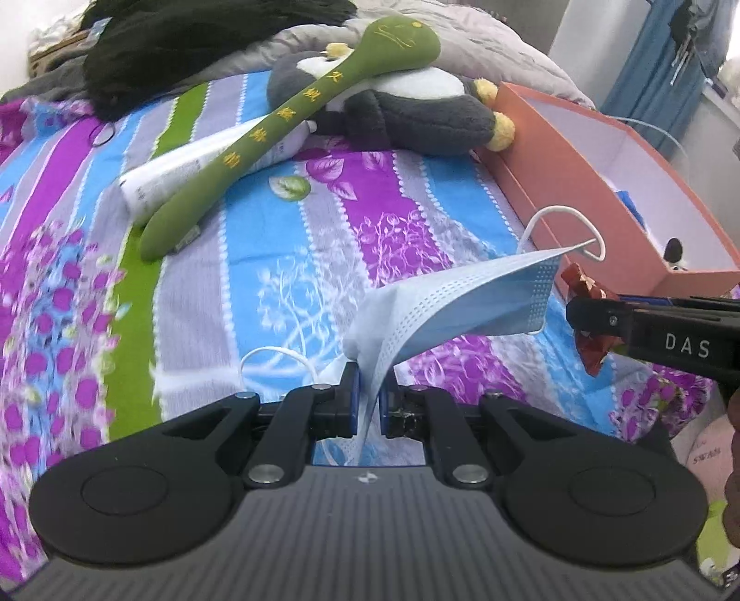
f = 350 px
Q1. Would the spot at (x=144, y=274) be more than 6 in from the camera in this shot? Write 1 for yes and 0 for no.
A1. 1

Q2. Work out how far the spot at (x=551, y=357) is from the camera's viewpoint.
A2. Close to 27.0 cm.

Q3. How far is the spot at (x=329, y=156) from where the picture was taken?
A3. Maybe 38.2 cm.

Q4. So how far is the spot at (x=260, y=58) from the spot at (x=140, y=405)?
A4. About 55.7 cm, straight-line.

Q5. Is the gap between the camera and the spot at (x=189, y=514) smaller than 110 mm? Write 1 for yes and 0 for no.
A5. 1

